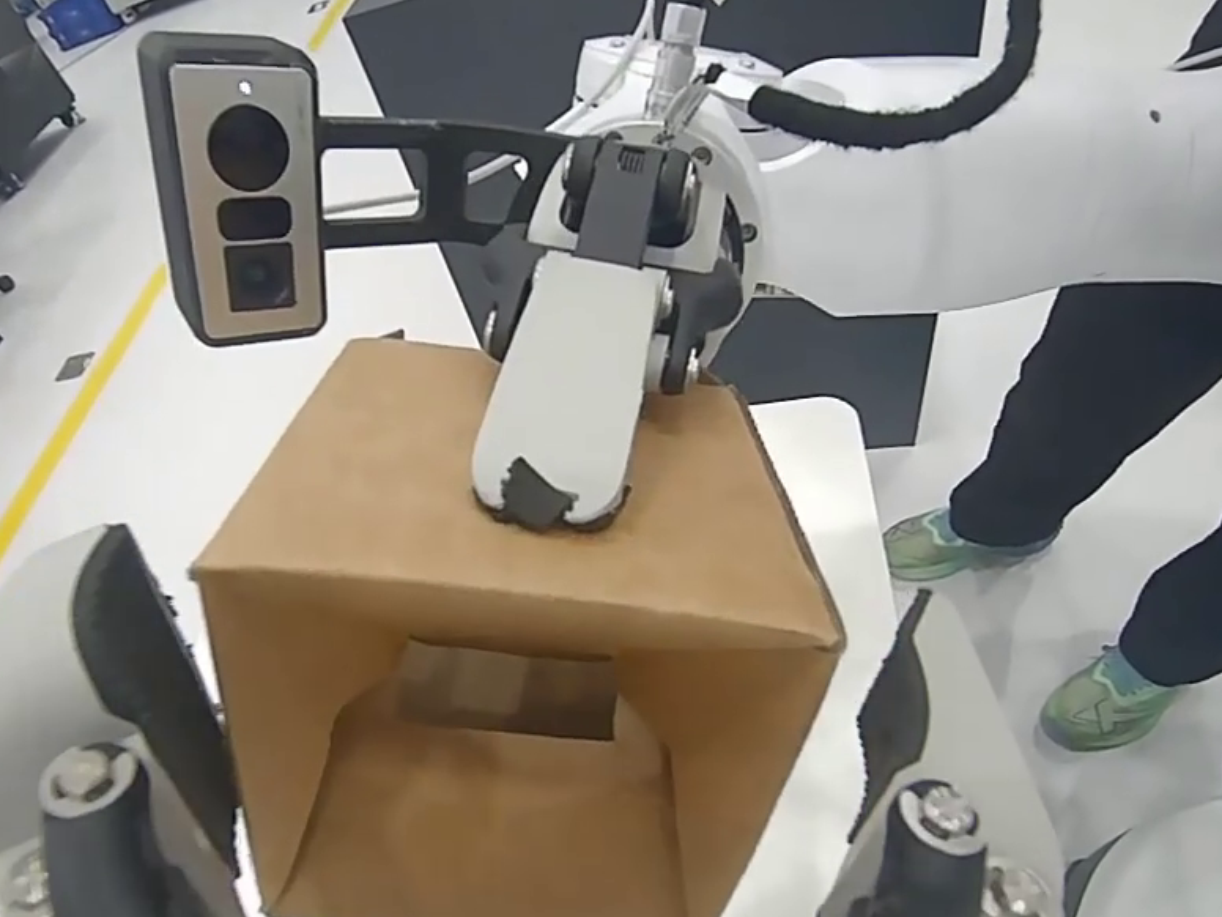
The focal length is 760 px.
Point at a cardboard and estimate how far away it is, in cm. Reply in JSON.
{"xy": [635, 768], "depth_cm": 13.4}
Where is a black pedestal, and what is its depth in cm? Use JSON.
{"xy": [452, 33], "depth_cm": 88.3}
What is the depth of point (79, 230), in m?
3.006
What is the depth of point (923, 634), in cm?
10.7
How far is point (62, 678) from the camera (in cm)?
8.4
